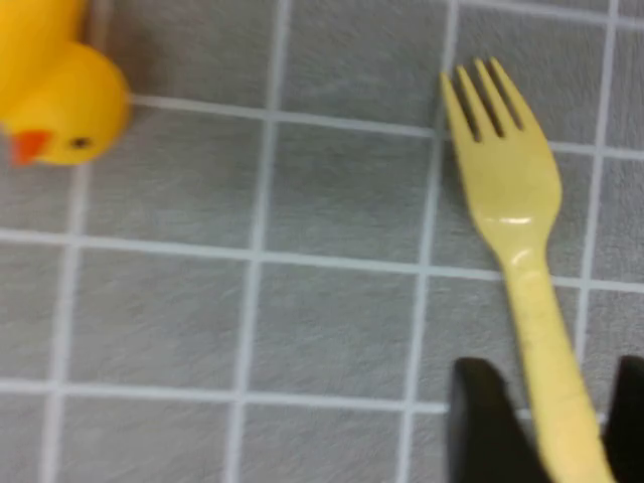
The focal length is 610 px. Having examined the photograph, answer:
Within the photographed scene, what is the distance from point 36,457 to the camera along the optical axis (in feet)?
0.571

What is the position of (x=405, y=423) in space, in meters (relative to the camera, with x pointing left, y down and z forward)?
(-0.026, 0.053, 0.186)

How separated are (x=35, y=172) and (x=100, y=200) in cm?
1.9

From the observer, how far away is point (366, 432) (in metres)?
0.184

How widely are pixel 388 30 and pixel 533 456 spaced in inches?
5.72

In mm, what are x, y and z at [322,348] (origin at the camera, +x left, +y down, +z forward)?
(-1, 30, 183)

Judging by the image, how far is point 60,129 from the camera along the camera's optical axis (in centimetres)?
14.9

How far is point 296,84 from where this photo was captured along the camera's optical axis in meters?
0.184

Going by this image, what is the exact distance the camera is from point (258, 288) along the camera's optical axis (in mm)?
182

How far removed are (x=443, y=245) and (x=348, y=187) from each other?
0.113 ft

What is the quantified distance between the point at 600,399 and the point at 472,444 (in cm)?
13.4

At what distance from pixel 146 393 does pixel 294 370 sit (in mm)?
43

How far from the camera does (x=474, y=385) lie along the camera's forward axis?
0.317 feet

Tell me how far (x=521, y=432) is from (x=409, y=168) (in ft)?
0.380

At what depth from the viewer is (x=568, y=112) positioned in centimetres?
19.4

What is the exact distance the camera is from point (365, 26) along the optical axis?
18.7 cm

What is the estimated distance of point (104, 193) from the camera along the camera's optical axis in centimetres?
17.7

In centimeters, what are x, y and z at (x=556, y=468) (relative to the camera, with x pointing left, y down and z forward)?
(-7.1, 6.5, 18.3)
